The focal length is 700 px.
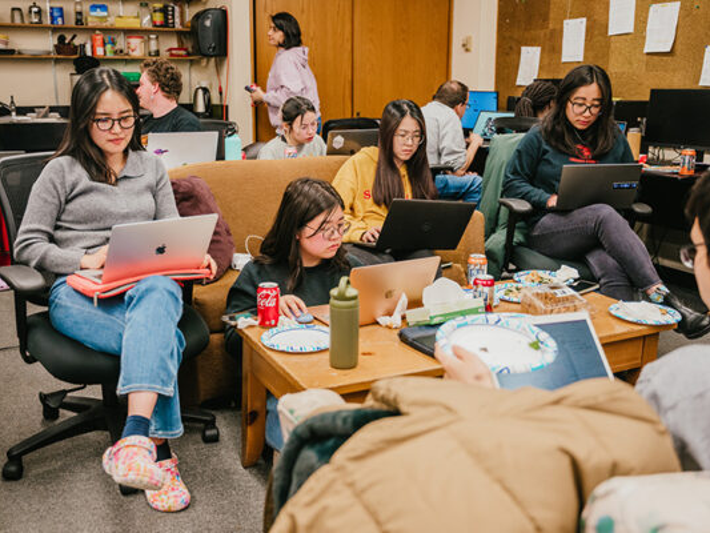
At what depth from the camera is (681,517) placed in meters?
0.56

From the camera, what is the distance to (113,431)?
2.10 meters

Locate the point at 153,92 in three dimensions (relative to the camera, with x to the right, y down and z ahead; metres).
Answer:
(-1.08, -0.93, 3.76)

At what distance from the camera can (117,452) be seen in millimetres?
1694

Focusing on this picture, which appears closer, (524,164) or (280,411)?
(280,411)

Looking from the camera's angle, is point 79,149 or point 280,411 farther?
point 79,149

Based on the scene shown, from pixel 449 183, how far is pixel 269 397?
2235mm

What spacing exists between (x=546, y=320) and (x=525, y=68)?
456 centimetres

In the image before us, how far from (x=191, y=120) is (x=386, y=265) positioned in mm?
2263

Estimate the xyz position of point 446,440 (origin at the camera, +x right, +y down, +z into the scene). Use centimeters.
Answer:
(9, 16, 65)

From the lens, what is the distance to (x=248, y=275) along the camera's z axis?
216 centimetres

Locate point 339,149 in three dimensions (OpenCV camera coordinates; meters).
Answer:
(-0.08, -0.61, 3.64)

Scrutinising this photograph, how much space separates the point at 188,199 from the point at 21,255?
70cm

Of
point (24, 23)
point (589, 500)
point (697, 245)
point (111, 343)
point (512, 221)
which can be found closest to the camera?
point (589, 500)

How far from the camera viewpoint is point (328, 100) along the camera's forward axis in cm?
627

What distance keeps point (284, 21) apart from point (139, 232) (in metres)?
3.54

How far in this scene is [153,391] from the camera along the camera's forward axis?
181cm

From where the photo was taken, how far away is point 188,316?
7.02 ft

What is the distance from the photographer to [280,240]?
7.19 feet

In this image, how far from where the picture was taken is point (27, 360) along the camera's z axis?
2.03 m

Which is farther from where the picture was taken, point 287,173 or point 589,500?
point 287,173

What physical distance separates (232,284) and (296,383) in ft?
2.63

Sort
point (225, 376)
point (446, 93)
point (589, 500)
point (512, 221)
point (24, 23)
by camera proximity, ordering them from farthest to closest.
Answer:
point (24, 23) → point (446, 93) → point (512, 221) → point (225, 376) → point (589, 500)
